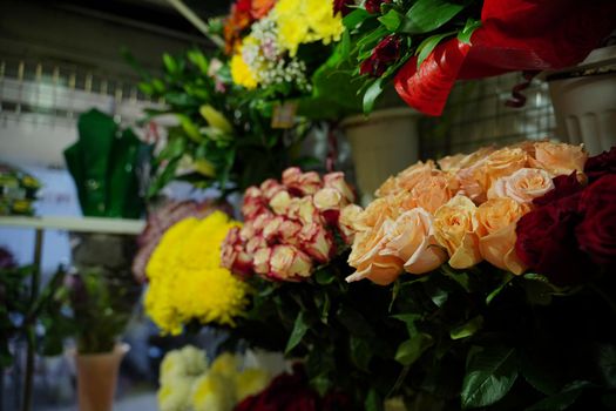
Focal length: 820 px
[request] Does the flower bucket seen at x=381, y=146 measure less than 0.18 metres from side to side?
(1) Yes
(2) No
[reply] (2) No
